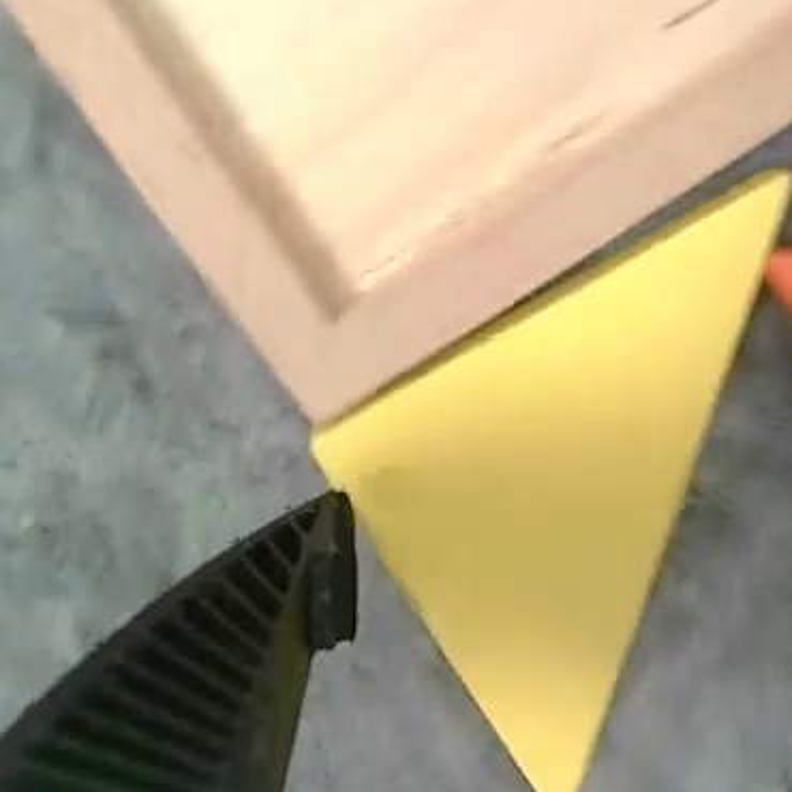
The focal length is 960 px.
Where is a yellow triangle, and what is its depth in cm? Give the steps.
Position in the image: (572, 480)
Edges: (381, 391), (684, 499)
Size in pixels = √((684 − 381)² + (499 − 391)²) = 322 px
True size ≈ 4.5 cm
Distance = focal length × true size / size in pixels = 960 × 4.5 / 322 = 13.4 cm
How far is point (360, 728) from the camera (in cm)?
14.9
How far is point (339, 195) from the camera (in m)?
0.130
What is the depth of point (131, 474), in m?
0.139
